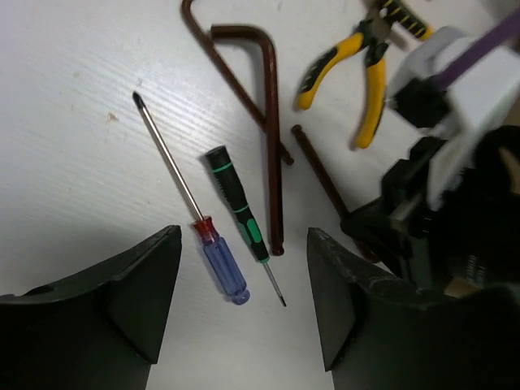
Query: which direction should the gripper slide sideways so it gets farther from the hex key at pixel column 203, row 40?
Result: right
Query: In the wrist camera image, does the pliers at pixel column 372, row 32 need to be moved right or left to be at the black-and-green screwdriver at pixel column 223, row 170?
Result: left
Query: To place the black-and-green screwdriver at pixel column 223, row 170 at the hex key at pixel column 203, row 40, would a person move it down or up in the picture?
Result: up
